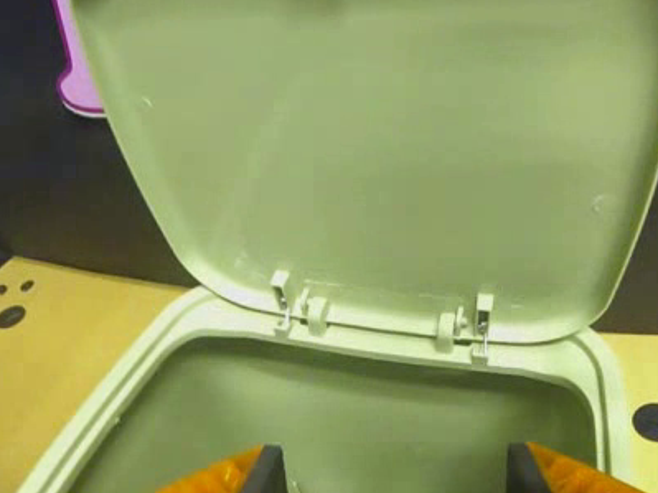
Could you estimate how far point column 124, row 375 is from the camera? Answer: 20.9 centimetres
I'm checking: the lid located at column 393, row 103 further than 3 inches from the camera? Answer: yes
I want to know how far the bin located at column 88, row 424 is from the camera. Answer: 18.4 centimetres
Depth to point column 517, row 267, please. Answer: 18.1 centimetres
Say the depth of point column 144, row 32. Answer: 15.3 centimetres
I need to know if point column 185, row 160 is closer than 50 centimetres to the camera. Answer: yes
